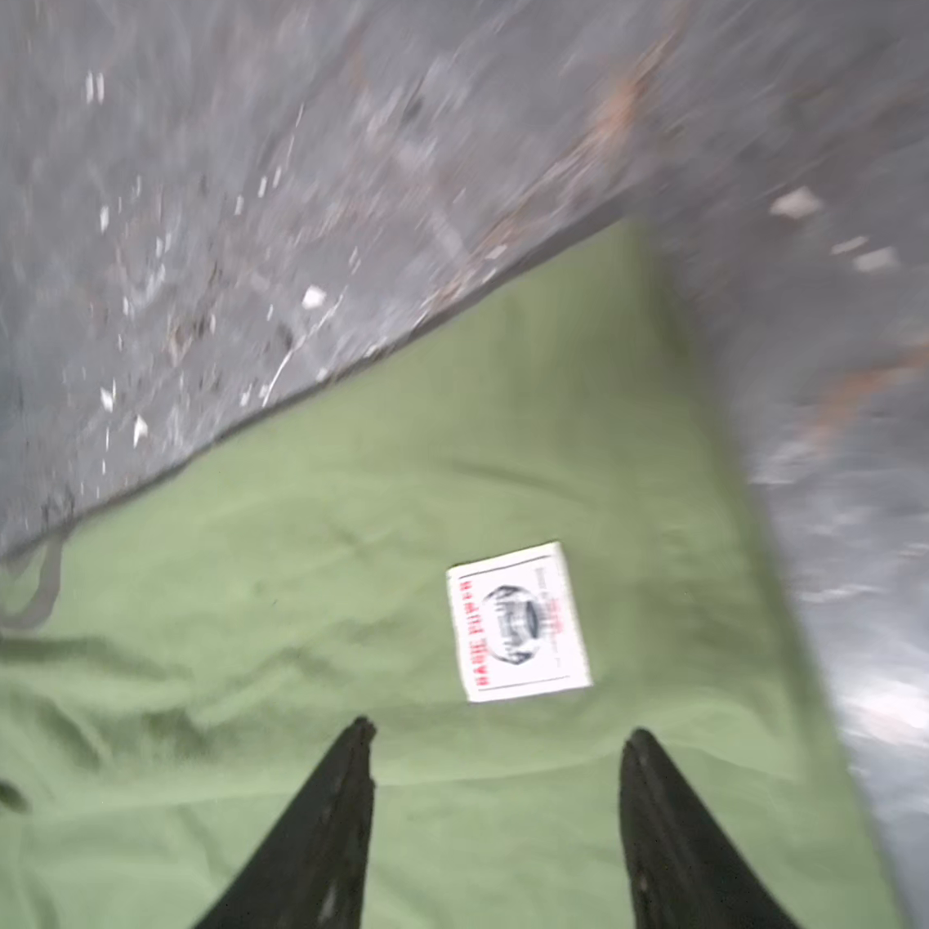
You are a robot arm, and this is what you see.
Query: Which way does the green cloth at (250, 617) need to move, left or right, to be horizontally centred in the photo?
1. right
2. left
Result: 1
Query: Horizontal position check: is the white label at (511, 600) right or left of the green cloth at (250, 617) in the image?
1. right
2. left
Result: 1
Query: Would a 0.05 m advance of the gripper push its fingertips past the spot where they're even with the green cloth at (250, 617)?
1. Yes
2. No
Result: 2
